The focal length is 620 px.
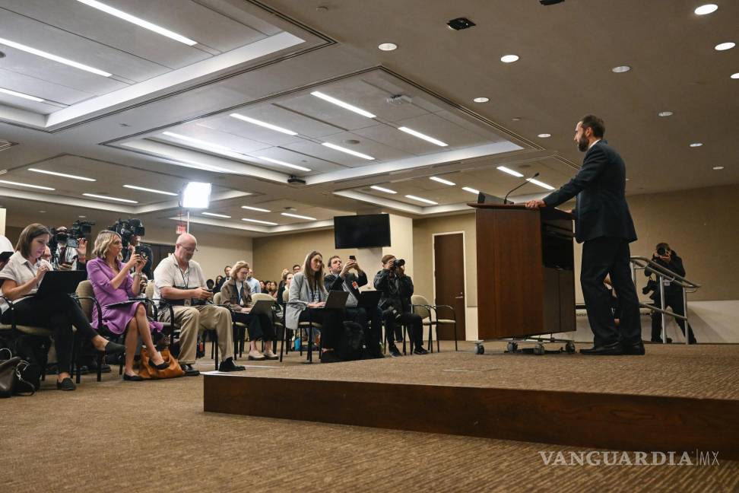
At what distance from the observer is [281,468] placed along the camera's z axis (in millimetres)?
1676

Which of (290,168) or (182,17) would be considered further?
(290,168)

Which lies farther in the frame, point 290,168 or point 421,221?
point 421,221

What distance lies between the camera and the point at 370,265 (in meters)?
12.9

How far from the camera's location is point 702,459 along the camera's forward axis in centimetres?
159

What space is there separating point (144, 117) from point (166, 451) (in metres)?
6.01

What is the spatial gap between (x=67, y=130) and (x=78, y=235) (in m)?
2.20

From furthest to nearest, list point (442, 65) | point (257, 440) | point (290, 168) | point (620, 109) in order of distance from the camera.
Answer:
point (290, 168)
point (620, 109)
point (442, 65)
point (257, 440)

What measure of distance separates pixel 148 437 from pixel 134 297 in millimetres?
3163

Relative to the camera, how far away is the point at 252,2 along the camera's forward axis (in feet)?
15.5

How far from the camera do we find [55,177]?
34.4ft

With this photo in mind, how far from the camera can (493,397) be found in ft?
6.48

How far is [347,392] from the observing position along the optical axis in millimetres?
2324

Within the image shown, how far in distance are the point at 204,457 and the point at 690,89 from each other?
6.55 metres

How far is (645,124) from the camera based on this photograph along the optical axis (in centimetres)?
768

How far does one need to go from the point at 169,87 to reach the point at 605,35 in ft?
13.8

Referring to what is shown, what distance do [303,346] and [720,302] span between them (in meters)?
7.40

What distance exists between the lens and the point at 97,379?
4746 mm

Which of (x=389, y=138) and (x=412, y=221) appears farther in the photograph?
(x=412, y=221)

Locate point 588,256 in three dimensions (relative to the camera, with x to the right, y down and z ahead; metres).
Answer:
(1.24, 0.06, 3.51)

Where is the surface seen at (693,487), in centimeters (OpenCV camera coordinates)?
(71, 53, 137)

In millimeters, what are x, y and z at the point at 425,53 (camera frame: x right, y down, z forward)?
(520, -1792, 5746)

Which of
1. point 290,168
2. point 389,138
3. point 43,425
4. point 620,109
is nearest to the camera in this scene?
point 43,425
